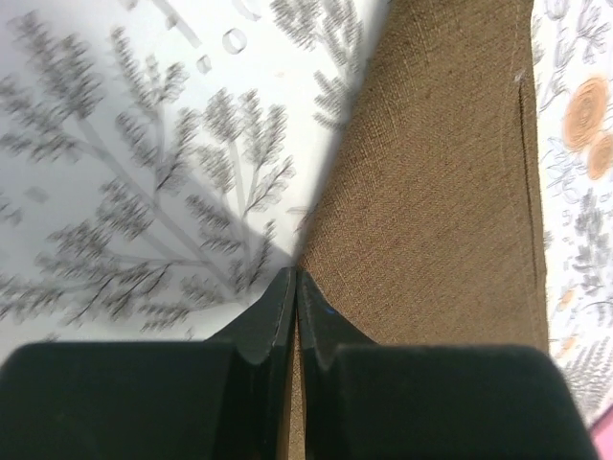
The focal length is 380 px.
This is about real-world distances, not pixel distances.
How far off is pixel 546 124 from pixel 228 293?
0.603ft

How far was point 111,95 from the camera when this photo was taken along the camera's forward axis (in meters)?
0.103

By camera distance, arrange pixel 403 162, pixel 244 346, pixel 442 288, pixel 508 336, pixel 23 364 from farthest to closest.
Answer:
pixel 508 336
pixel 442 288
pixel 403 162
pixel 244 346
pixel 23 364

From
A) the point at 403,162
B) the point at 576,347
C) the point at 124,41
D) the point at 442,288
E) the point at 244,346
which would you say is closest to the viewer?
the point at 244,346

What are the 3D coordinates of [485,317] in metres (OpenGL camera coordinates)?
(0.113, -0.051, -0.227)

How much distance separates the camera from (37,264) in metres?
0.109

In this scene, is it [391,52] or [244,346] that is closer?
[244,346]

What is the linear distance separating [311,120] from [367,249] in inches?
2.42

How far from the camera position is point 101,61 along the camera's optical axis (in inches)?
3.92

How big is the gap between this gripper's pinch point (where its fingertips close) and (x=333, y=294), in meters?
0.023

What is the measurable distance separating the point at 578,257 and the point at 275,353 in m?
0.278

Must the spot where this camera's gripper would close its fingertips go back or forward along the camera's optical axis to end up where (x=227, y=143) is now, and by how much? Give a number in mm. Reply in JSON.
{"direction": "back", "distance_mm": 27}

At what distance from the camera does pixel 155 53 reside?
0.105 m

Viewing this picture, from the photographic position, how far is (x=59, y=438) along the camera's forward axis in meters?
0.029

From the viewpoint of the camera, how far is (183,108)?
113 mm

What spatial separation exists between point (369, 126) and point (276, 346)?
3.87 inches

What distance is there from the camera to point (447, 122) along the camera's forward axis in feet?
0.524

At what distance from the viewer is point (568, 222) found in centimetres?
23.9

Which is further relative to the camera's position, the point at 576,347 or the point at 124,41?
the point at 576,347

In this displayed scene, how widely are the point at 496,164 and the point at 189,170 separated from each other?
148 millimetres

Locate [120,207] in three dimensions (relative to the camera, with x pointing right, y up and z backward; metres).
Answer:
(-0.055, 0.008, -0.114)

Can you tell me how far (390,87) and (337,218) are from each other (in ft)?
0.175

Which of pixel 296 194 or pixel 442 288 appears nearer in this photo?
pixel 296 194

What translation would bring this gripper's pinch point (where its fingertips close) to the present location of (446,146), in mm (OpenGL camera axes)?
(66, 56, -15)

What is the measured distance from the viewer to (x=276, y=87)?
123mm

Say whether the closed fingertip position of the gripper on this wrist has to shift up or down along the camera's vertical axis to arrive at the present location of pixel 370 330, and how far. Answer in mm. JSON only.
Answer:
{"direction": "down", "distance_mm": 29}

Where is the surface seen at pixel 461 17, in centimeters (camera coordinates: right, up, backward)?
(6.3, 8.4, -14.5)
